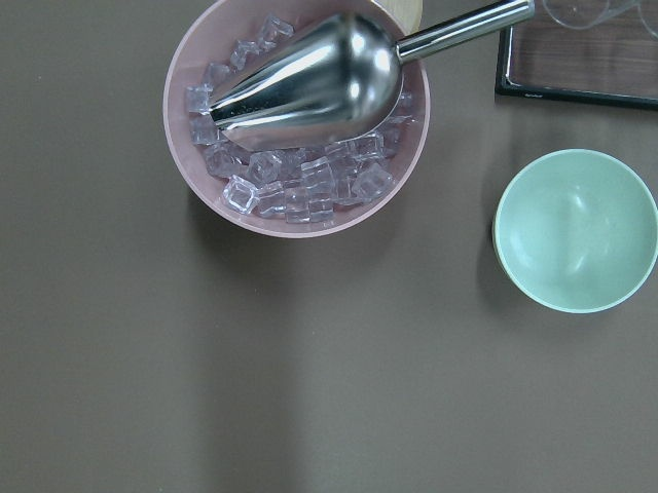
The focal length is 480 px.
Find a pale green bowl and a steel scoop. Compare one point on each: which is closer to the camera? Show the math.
Pale green bowl: pixel (577, 220), depth ~ 43.4 cm
Steel scoop: pixel (323, 89), depth ~ 34.0 cm
Depths: 34.0 < 43.4
Answer: steel scoop
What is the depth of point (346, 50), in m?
0.333
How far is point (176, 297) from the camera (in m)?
0.444
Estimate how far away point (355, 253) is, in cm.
44.3
